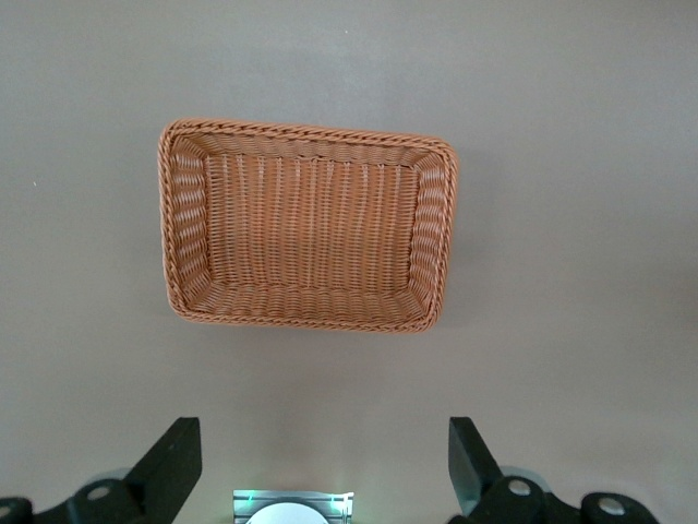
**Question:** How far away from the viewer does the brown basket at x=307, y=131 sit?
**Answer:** 478 millimetres

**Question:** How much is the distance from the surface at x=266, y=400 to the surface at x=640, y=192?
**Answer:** 607 millimetres

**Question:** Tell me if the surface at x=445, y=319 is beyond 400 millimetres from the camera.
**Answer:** yep

